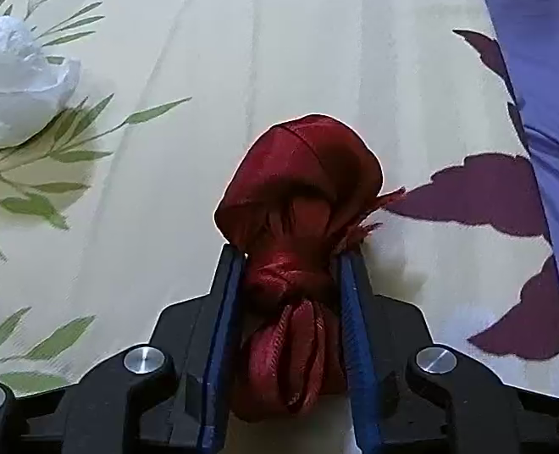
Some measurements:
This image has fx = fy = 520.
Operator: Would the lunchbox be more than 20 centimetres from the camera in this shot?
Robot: I'd need a view that shows the lunchbox, and this one doesn't.
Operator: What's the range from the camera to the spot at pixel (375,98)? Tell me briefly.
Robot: Depth: 16 centimetres.
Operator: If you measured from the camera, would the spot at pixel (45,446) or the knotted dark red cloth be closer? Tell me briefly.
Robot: The closer one is the spot at pixel (45,446).
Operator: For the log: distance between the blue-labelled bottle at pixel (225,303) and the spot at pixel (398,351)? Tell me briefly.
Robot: This image doesn't seem to have a blue-labelled bottle in it.
